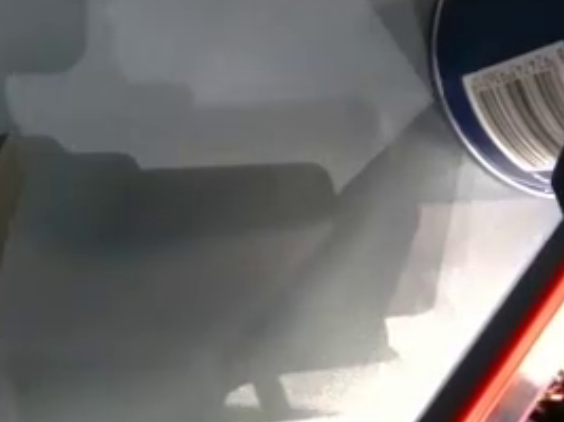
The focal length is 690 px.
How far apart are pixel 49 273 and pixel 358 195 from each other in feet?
0.23

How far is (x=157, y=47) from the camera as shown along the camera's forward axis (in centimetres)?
14.7

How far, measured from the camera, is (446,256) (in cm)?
16.9

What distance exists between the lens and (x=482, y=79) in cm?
14.7

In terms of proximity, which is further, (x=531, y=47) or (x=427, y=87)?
(x=427, y=87)

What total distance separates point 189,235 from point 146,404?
0.04 metres

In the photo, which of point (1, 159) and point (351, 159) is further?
point (351, 159)

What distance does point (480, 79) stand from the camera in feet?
0.48

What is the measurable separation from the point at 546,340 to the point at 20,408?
122mm

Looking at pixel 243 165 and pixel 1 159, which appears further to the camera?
pixel 243 165

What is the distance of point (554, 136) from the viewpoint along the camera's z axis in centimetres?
13.7

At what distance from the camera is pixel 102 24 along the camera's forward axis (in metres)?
0.14

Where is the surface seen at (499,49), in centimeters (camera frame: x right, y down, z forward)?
(4.3, -3.2, 13.9)

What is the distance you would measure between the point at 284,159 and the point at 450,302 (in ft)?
0.18

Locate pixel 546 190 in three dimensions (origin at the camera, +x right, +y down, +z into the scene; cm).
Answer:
(6.2, -0.5, 16.7)

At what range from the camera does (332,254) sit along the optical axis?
0.523 feet

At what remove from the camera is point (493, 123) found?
0.496 feet

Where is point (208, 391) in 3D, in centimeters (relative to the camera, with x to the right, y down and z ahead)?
(-1.7, 4.0, 15.3)

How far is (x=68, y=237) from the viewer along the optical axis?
14.3 cm

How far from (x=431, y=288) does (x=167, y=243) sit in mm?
65

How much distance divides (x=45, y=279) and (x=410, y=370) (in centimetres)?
8.7
